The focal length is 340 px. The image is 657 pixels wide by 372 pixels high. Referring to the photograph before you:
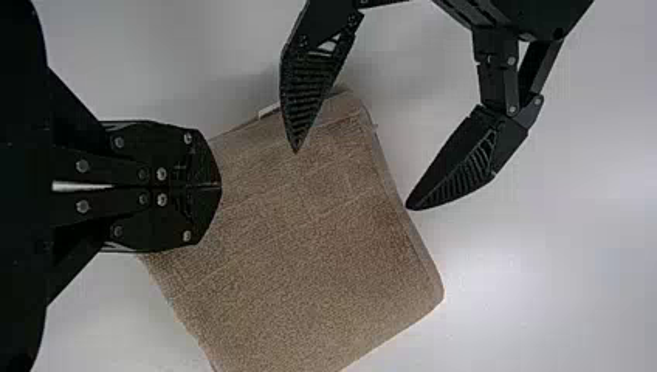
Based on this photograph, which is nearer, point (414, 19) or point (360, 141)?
point (360, 141)

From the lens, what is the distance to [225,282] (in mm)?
205

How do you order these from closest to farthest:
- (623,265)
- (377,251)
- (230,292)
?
1. (230,292)
2. (377,251)
3. (623,265)

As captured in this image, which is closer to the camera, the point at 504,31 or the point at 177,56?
the point at 504,31

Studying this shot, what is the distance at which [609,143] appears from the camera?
358 mm

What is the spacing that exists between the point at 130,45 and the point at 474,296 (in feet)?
1.15

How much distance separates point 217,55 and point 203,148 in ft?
0.28

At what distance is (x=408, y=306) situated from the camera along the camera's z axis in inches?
9.44

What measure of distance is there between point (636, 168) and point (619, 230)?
72 mm

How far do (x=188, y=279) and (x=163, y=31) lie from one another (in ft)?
0.52

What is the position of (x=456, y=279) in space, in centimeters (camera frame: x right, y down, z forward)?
(11.6, 9.0, 31.6)

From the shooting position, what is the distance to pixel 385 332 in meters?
0.24

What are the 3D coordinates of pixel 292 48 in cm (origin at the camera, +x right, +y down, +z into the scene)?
(-1.9, -6.3, 15.7)

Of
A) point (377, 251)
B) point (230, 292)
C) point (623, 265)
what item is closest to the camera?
point (230, 292)

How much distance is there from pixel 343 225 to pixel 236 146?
0.09 metres

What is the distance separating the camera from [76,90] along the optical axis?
20.7cm

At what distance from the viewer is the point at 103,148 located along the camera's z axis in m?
0.12

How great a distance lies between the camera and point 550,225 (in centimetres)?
34.6

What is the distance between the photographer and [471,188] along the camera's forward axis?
210 millimetres

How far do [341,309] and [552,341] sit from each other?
11.37 inches

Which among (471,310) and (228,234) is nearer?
(228,234)

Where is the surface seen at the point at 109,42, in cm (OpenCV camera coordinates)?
(-14.0, -8.9, 20.9)

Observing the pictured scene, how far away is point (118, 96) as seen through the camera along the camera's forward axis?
214mm
